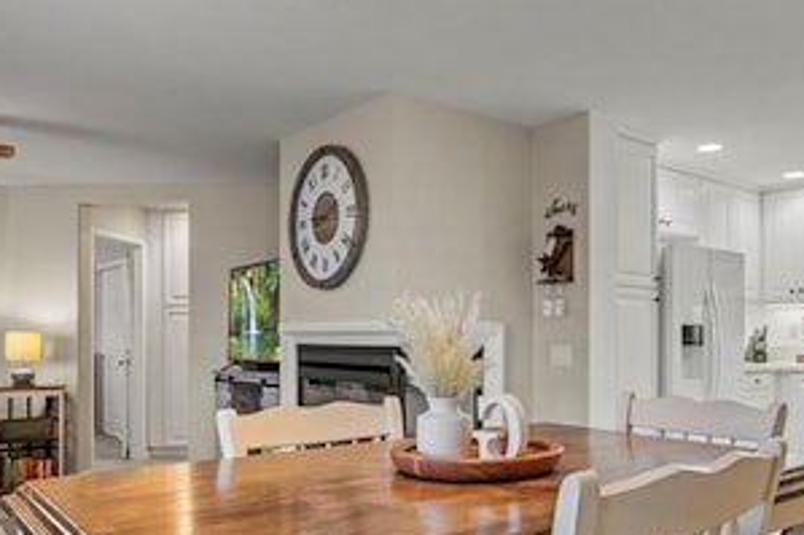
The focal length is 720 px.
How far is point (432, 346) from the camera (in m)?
1.400
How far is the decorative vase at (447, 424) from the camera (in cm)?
138.4
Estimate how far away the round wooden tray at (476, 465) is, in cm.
131.5
